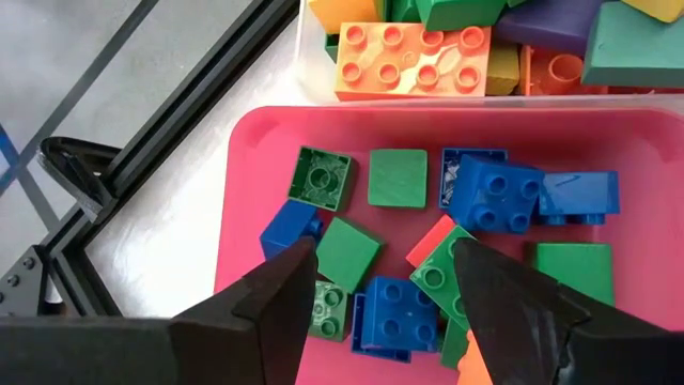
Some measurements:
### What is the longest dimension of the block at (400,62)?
0.062 m

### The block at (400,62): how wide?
0.030 m

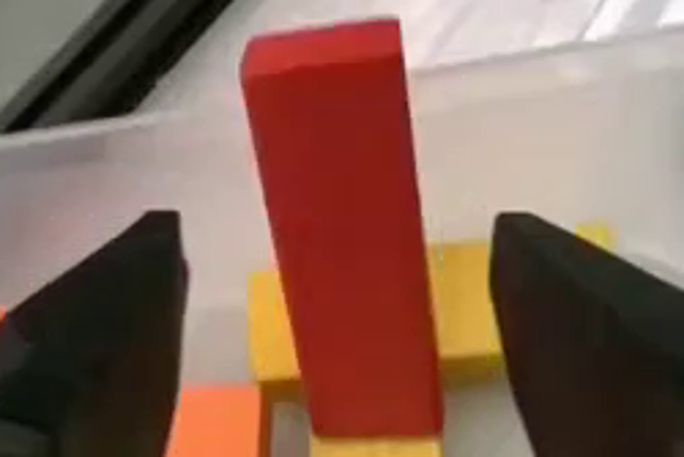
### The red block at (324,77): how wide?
0.025 m

